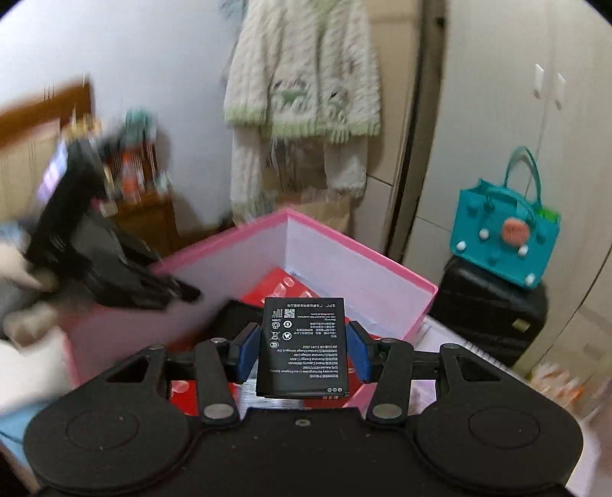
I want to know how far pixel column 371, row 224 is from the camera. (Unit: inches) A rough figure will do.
The depth is 52 in.
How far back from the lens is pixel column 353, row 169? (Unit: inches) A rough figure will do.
The camera is 46 in from pixel column 353, row 169.
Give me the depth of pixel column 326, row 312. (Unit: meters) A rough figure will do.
Approximately 0.14 m.
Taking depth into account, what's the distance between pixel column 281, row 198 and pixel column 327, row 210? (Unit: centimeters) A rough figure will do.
My estimate is 23 cm.
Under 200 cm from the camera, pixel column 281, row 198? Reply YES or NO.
YES
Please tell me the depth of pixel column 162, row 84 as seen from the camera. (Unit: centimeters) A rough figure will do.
Its depth is about 104 cm.
